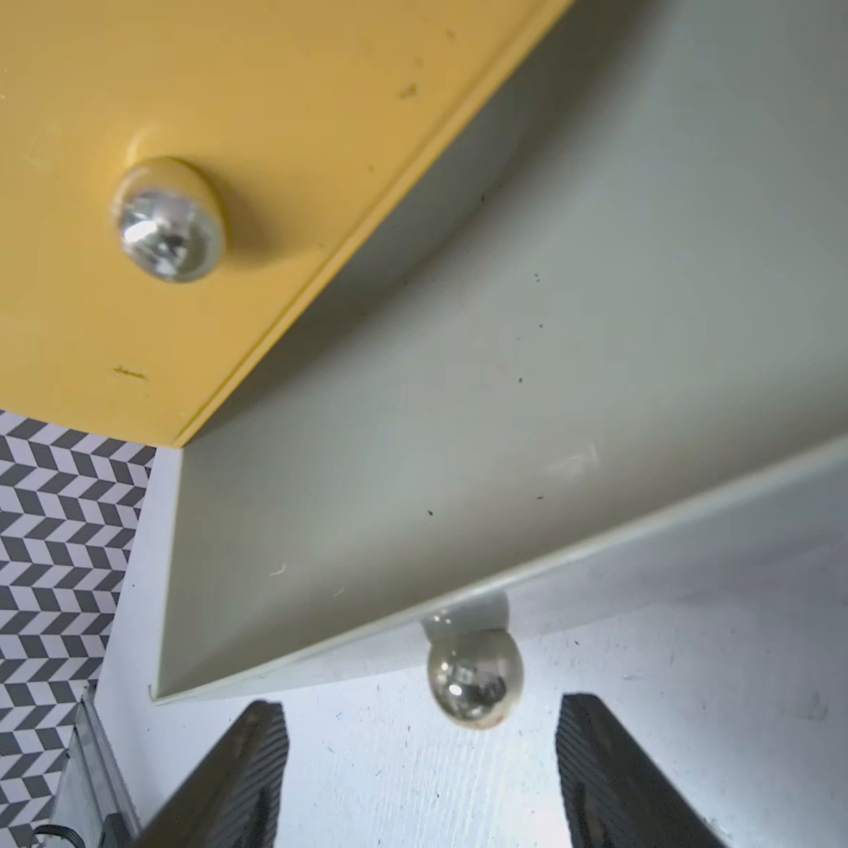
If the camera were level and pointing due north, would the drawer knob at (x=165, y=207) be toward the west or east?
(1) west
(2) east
1
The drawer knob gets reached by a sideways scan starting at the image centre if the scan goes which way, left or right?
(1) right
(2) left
2
